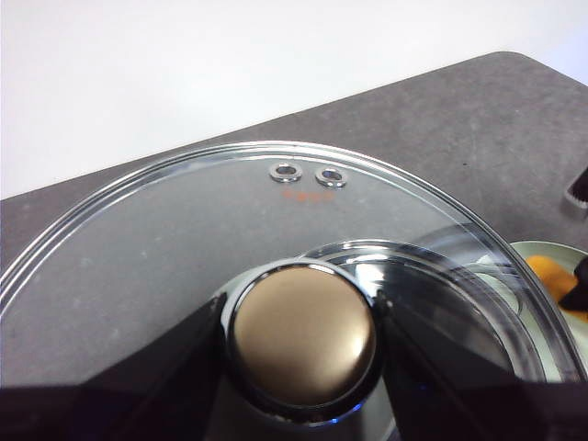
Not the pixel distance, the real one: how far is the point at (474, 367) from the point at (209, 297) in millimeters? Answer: 98 millimetres.
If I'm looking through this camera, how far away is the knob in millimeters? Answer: 103 millimetres.
